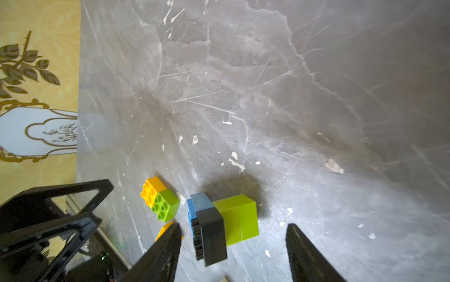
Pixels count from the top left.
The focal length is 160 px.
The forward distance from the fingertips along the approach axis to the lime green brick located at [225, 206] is 50 millimetres.
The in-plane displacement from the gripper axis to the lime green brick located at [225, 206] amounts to 5 millimetres to the left and 34 millimetres down.
